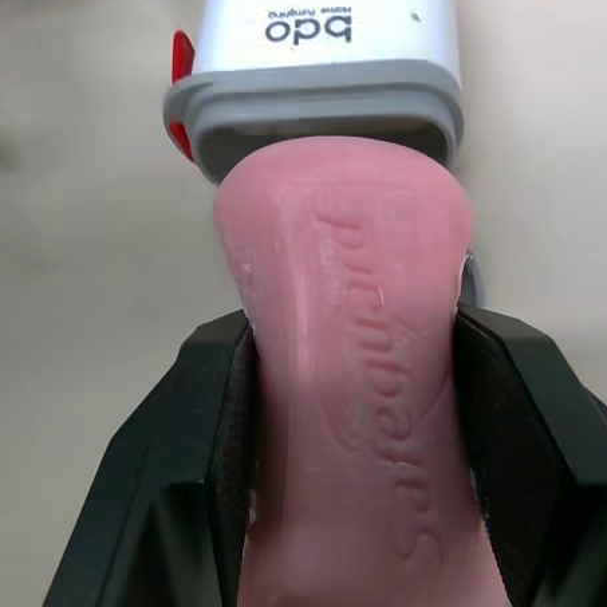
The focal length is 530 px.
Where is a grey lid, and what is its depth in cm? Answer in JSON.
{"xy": [395, 101], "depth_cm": 10.5}
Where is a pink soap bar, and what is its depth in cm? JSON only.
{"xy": [345, 232], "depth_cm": 8.7}
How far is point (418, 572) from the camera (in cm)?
7.3
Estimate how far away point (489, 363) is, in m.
0.075
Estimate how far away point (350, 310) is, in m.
0.081
